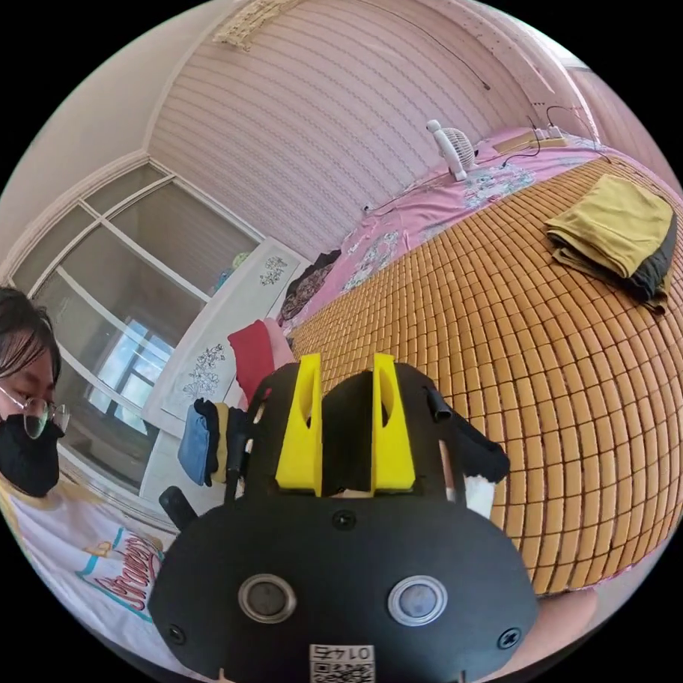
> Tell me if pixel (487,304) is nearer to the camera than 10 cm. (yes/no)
No
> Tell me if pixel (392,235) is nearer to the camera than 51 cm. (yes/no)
No
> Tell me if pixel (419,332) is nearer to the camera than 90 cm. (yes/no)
Yes
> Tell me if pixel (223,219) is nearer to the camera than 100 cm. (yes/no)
No
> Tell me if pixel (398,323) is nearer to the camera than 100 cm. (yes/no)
Yes
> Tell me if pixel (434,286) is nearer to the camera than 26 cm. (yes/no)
No
